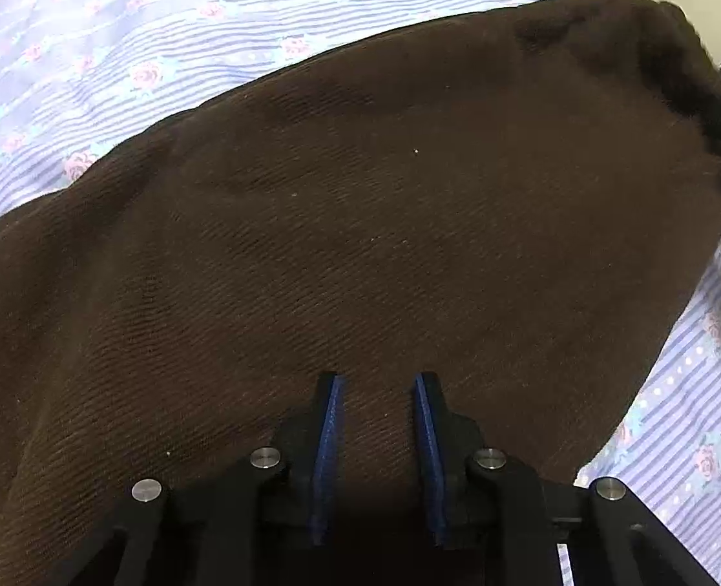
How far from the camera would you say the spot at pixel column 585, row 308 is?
13.3 cm
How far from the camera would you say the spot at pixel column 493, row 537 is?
6.0 cm
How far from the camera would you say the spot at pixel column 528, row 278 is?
13.5 cm
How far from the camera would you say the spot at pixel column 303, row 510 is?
6.6 cm
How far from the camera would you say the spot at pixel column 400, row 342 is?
12.2 cm
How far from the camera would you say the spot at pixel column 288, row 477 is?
7.3 cm
